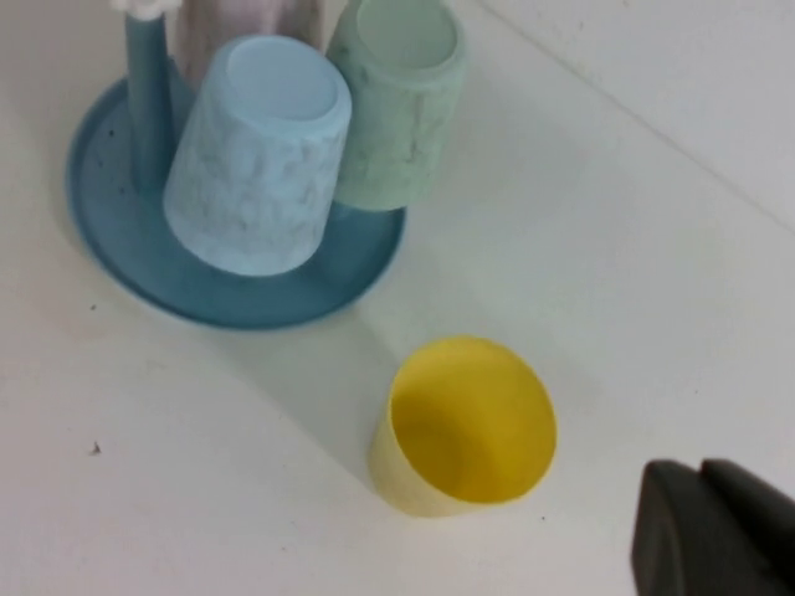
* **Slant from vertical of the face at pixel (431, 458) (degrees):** 86
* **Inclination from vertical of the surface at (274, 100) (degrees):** 86
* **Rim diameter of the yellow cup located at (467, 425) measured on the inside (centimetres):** 7.2
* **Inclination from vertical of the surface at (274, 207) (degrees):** 11
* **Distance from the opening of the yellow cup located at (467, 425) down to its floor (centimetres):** 8.4
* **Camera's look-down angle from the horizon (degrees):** 58
